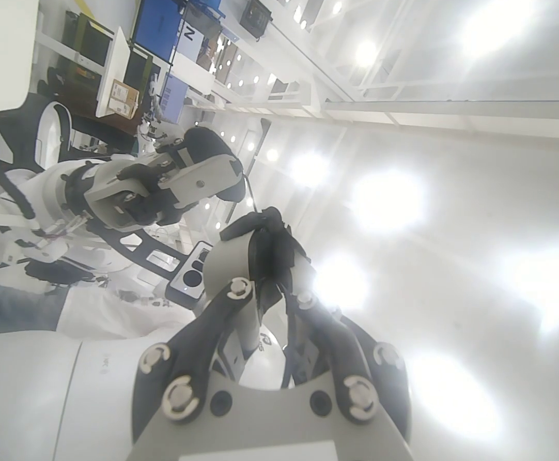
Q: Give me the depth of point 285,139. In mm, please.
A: ~5934 millimeters
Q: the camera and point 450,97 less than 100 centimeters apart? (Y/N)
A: N
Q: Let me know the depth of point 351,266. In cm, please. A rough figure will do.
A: ~407 centimeters
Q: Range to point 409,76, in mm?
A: ~3917 millimeters
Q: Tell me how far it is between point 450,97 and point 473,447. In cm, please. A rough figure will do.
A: ~422 centimeters
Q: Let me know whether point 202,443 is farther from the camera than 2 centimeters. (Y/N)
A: Y
